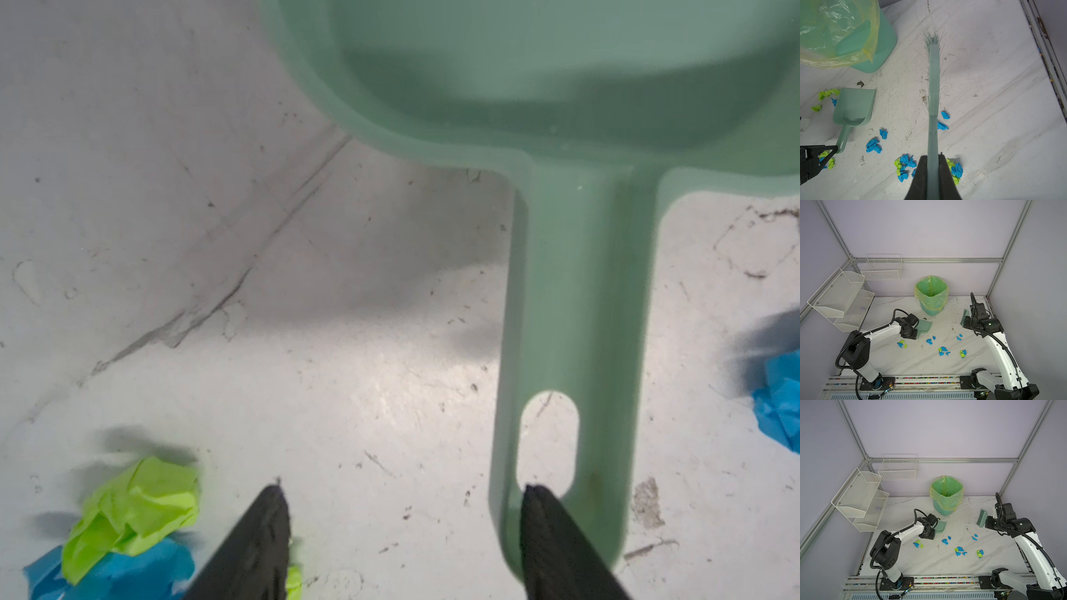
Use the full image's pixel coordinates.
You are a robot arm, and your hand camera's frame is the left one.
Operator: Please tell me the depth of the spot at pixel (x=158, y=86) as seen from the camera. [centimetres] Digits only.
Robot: 11.3
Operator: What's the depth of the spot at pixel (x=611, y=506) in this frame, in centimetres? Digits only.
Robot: 9.7
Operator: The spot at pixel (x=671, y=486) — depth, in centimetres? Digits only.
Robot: 15.4
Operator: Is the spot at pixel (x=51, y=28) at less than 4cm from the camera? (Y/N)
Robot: N
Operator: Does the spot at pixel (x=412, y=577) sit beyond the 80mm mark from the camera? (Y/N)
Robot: Y
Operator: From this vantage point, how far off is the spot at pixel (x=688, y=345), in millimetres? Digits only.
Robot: 138
